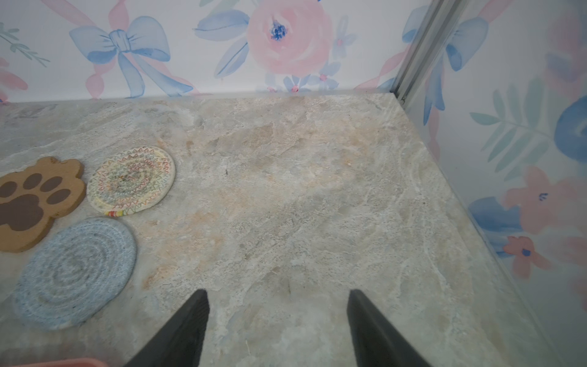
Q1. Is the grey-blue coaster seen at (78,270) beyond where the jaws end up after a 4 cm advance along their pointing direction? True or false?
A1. True

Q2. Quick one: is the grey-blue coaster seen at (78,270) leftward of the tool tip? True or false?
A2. True

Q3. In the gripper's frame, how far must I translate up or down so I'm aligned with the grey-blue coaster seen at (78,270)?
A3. Down by 8.3 cm

